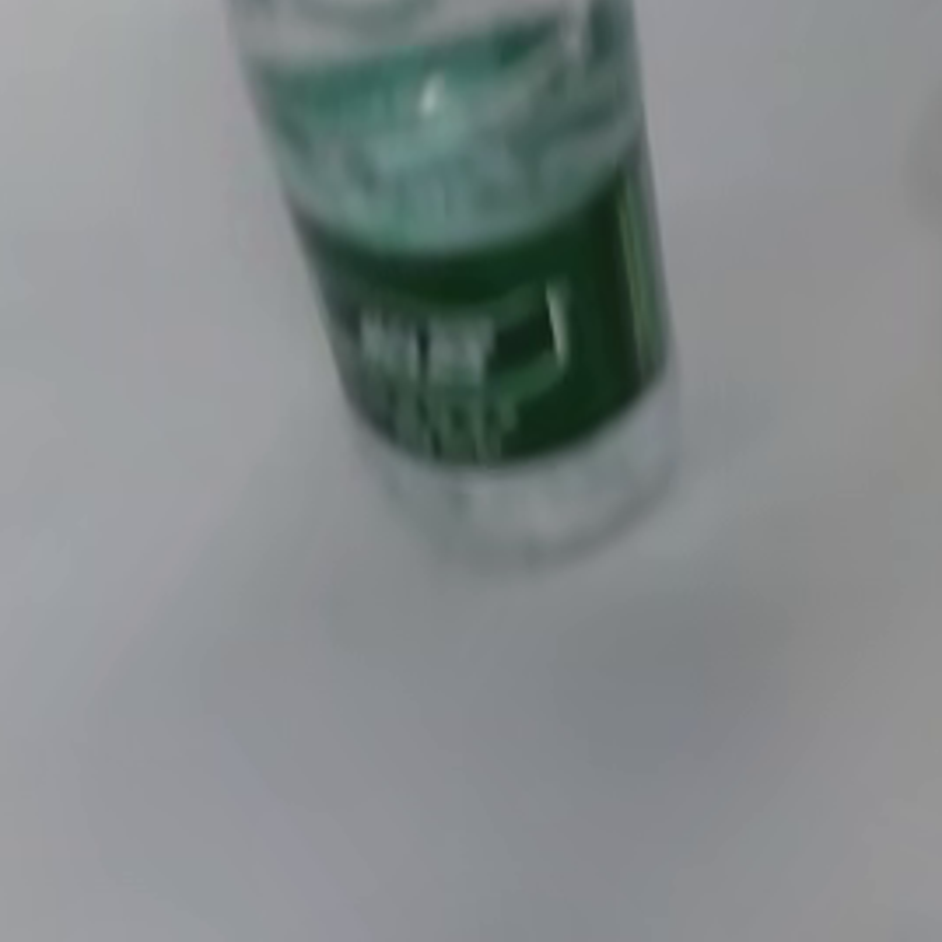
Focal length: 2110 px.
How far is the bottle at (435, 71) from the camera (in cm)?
30.9
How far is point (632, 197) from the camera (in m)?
0.33
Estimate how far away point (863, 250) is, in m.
0.42
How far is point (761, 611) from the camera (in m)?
0.37
